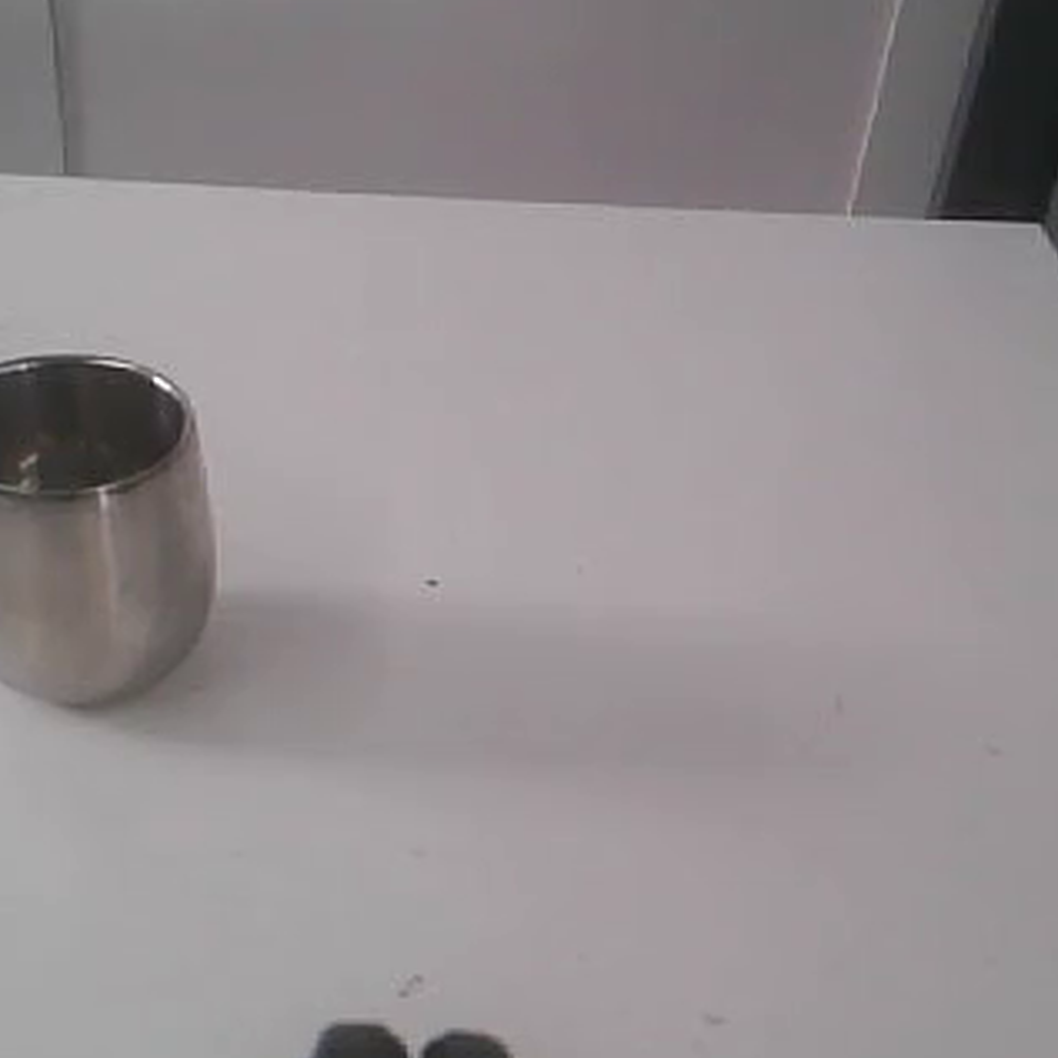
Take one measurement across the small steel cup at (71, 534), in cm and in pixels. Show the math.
Physical size: about 9.6 cm
Edges: (65, 357), (77, 704)
Size in the image = sqrt((77 - 65)^2 + (704 - 357)^2) = 347 px
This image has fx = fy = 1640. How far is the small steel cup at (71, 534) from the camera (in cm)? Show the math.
Distance = focal length * physical size / size in the image = 1640 * 9.6 / 347 = 45.4 cm
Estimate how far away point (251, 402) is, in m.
0.59
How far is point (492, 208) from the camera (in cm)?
71.0
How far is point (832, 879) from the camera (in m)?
0.42
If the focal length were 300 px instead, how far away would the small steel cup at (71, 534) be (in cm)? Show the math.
Distance = focal length * physical size / size in the image = 300 * 9.6 / 347 = 8.3 cm
